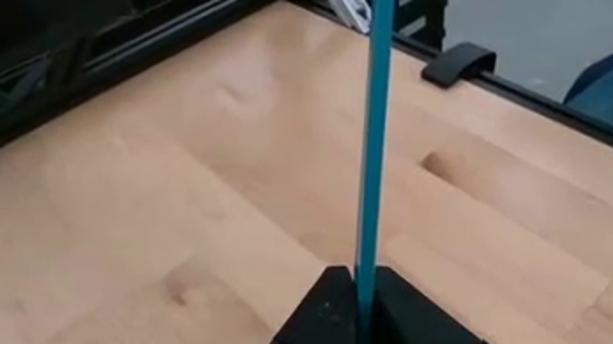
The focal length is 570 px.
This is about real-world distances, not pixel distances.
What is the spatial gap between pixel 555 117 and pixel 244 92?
22.5 centimetres

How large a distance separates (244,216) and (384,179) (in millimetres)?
89

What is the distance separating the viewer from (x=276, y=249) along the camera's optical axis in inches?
12.90

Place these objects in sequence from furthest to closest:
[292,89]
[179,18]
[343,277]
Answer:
[179,18] → [292,89] → [343,277]

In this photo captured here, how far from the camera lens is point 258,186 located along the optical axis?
36.9cm

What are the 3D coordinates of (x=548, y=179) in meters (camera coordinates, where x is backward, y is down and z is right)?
(-0.340, 0.004, 0.144)

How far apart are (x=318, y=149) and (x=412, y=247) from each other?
0.10 meters

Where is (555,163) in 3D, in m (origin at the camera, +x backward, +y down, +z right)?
(-0.349, -0.005, 0.151)

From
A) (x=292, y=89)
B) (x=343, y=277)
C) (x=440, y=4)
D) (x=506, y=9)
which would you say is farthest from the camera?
(x=506, y=9)

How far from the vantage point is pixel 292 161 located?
0.38 meters

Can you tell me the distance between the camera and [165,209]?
0.36 meters

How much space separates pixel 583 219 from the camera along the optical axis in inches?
12.36

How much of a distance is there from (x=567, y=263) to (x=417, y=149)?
0.12m

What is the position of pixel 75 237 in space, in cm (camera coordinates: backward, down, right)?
(-35.7, 4.1, -14.6)

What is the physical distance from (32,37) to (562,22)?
1841mm

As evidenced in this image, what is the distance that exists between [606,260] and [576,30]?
156.1 centimetres

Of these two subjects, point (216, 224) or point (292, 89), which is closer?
point (216, 224)

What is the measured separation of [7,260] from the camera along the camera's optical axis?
35.0cm

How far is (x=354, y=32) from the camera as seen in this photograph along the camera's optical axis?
49.3cm

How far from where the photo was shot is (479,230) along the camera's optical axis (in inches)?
12.54

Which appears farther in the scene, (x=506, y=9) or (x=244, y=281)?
(x=506, y=9)

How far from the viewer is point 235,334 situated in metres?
0.29

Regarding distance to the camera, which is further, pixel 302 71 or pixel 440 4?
pixel 440 4
